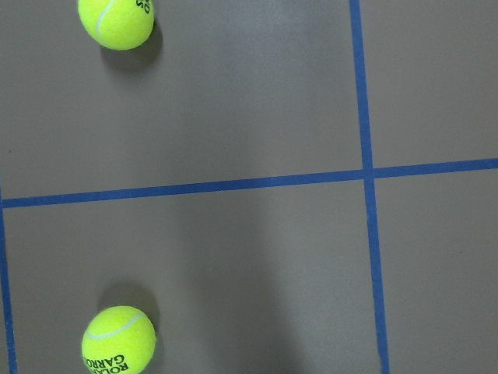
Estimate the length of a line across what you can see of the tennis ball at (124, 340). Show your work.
True size ~ 6.6 cm
Opposite edges: (82, 340), (155, 340)
Size in pixels = 155 - 82 = 73 px
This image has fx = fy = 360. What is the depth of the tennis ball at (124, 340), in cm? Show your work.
Distance from the camera = focal length * true size / size in pixels = 360 * 6.6 / 73 = 32.5 cm
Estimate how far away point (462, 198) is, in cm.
35.1
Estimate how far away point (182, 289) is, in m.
0.382
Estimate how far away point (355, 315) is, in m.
0.364
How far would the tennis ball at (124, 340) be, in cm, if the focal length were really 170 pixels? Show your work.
Distance from the camera = focal length * true size / size in pixels = 170 * 6.6 / 73 = 15.4 cm
